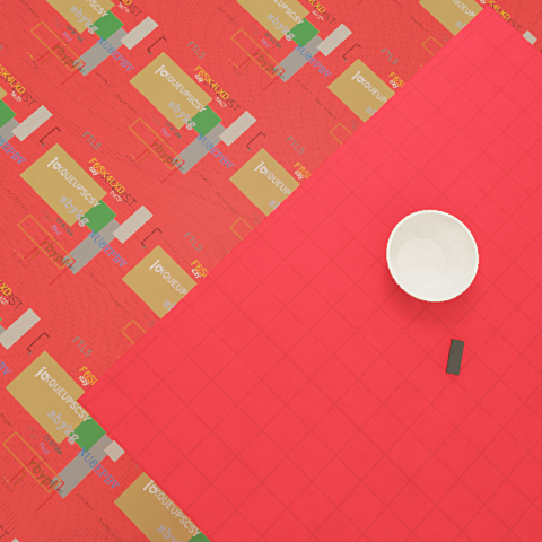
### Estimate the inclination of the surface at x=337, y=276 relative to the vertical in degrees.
90

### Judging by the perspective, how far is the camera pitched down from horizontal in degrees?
79

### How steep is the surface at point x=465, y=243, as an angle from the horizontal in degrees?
70

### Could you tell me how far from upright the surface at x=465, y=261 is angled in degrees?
25

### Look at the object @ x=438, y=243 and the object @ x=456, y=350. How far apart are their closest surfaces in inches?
2.8

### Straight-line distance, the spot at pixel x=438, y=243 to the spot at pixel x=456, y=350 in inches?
6.7

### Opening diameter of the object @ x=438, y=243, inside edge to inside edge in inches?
5.2

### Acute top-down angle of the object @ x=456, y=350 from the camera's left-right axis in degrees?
77

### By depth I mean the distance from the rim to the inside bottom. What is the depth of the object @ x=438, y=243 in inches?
2.1

